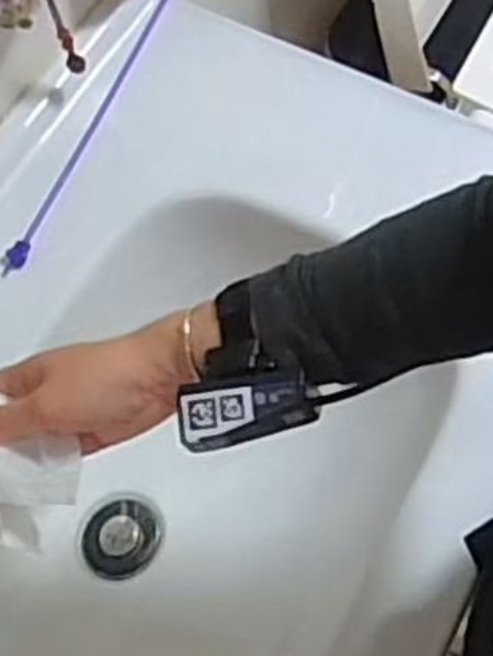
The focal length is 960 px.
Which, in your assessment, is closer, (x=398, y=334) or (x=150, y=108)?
(x=398, y=334)

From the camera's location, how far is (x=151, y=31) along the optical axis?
2.640ft

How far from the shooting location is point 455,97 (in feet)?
3.85

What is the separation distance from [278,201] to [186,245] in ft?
0.26

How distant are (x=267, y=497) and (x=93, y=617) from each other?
0.16m

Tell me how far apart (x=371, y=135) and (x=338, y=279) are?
31.5 centimetres

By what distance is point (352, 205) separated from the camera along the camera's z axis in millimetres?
737

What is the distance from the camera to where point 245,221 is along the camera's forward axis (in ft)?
2.48

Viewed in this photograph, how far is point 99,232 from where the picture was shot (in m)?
0.76

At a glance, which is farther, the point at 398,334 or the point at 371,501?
the point at 371,501

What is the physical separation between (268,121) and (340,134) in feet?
0.20

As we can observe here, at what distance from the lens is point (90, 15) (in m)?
0.80

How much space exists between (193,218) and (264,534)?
26.1 centimetres

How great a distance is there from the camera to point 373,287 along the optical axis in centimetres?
46.3

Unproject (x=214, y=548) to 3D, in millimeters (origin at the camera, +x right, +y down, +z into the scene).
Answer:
(-23, 174, 803)

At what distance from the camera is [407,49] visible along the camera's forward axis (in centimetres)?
114.4

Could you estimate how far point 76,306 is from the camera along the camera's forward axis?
756 mm

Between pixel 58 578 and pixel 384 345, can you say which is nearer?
pixel 384 345

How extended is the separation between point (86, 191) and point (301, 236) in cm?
17.0

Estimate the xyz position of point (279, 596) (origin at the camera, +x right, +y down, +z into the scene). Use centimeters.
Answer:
(2.8, 20.9, 79.0)

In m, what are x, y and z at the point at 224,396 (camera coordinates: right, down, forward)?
(-0.010, 0.033, 0.495)
